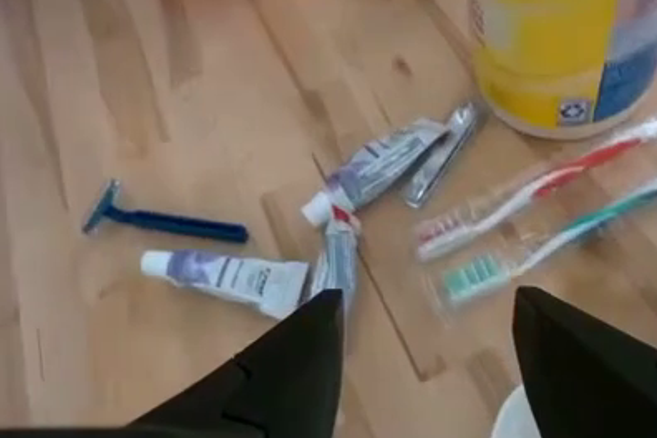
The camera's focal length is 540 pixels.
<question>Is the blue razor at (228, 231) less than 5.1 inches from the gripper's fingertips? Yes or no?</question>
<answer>No</answer>
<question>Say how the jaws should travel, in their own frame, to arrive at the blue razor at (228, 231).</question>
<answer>4.4 inches to the left / 2.6 inches down / 8.8 inches forward</answer>
